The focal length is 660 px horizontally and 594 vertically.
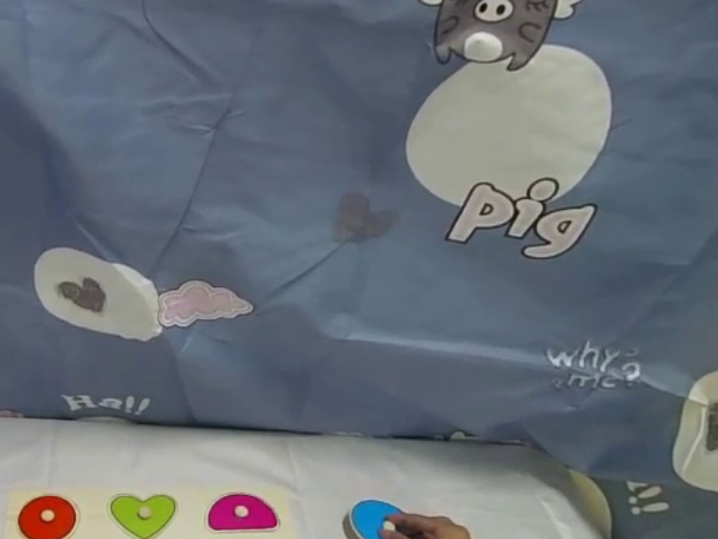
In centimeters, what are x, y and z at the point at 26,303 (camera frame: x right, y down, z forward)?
(-29.8, 3.2, 55.1)

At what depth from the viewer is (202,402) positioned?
2.330 feet

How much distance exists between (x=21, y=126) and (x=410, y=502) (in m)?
0.597

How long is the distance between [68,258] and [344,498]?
1.407 feet

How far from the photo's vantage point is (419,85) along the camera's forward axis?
48.5cm

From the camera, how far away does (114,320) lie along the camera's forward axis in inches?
22.42

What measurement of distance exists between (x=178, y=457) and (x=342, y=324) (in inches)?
10.75

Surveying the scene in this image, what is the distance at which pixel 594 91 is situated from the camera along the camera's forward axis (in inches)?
20.18

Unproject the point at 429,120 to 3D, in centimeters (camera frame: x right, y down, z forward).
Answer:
(4.5, -11.6, 50.9)

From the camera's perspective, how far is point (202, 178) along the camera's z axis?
0.496 m

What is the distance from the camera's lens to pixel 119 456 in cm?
68.1

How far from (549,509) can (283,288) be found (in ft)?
1.497

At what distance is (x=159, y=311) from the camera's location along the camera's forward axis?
1.829ft

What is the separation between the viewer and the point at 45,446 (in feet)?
2.183

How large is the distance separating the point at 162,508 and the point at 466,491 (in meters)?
0.354

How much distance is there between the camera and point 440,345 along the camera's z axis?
659mm

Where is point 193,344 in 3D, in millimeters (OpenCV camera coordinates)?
(-153, 77, 607)

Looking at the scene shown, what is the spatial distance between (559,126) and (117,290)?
0.359 metres
